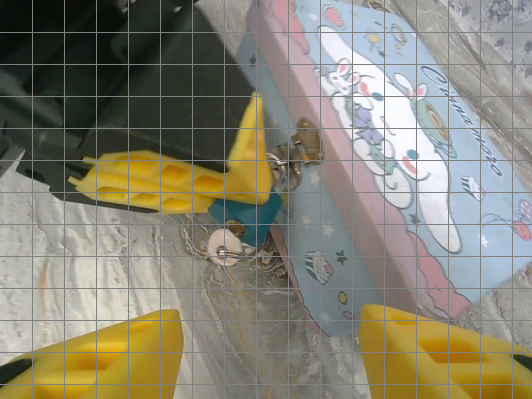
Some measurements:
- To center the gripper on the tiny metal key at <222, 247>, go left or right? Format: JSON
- {"value": "left"}
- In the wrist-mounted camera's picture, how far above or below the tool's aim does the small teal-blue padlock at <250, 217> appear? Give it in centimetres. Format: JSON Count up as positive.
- {"up_cm": 1.3}
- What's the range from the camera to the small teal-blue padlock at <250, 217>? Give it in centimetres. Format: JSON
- {"value_cm": 12.3}
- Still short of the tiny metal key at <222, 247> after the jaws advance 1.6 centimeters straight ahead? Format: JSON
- {"value": true}
